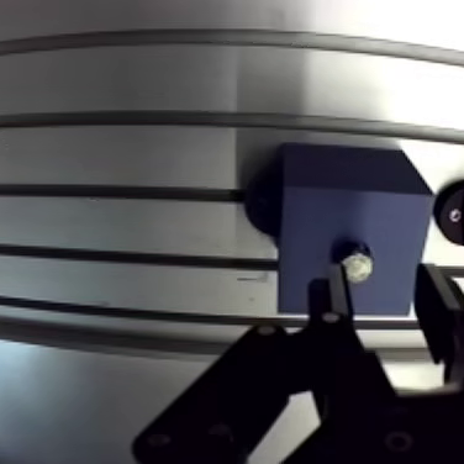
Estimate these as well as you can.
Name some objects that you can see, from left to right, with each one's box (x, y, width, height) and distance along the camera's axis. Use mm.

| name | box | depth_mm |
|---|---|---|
| black oval plastic part | [244, 157, 40, 84] | 289 |
| blue box | [278, 144, 155, 172] | 225 |

